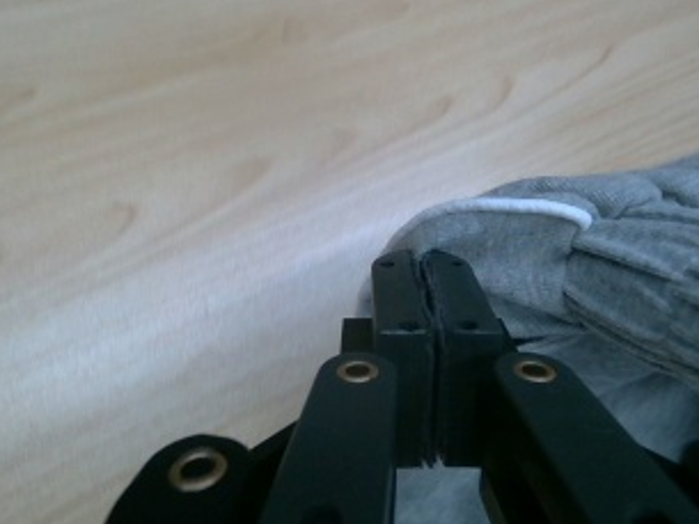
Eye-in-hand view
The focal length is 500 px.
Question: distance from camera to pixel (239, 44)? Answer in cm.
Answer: 21.4

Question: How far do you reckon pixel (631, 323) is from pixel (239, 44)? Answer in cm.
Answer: 18.5

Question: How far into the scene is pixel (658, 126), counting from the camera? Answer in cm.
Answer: 22.2

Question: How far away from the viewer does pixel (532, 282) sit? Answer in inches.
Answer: 6.1

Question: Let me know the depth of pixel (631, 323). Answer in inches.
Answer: 5.3

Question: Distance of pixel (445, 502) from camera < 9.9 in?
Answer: yes

